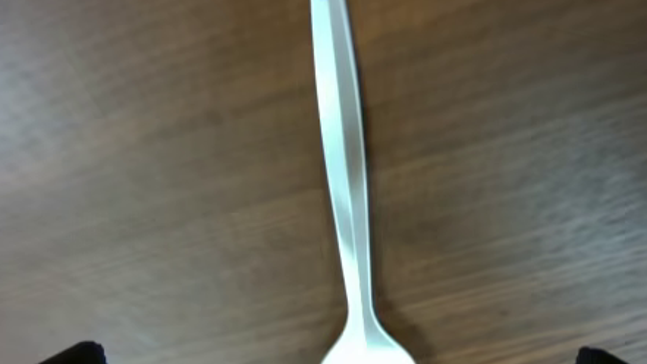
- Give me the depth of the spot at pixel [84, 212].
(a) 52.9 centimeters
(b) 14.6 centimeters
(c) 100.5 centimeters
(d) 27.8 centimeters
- b
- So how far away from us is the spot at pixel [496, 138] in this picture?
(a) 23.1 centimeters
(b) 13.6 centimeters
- b
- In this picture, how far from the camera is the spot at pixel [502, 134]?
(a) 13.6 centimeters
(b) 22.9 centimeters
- a
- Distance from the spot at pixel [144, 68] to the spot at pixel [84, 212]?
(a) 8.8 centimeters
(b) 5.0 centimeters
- b
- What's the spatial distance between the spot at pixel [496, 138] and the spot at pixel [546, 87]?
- 1.9 centimeters
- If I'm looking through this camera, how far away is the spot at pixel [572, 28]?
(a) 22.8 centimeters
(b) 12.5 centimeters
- b
